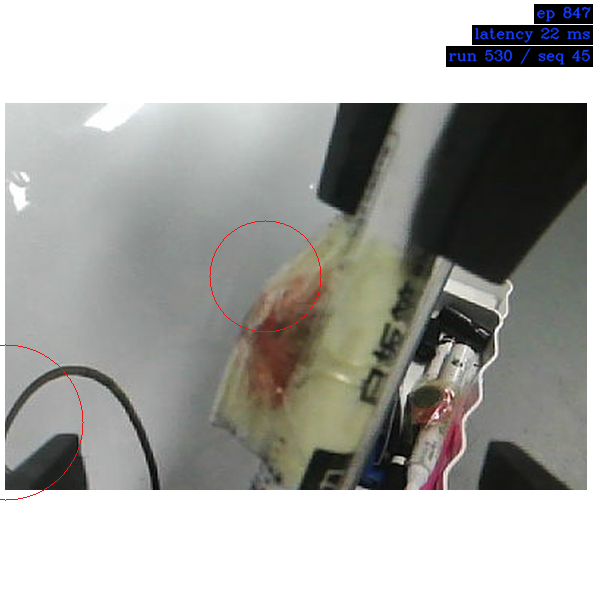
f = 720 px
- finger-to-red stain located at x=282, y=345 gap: 0.024 m.
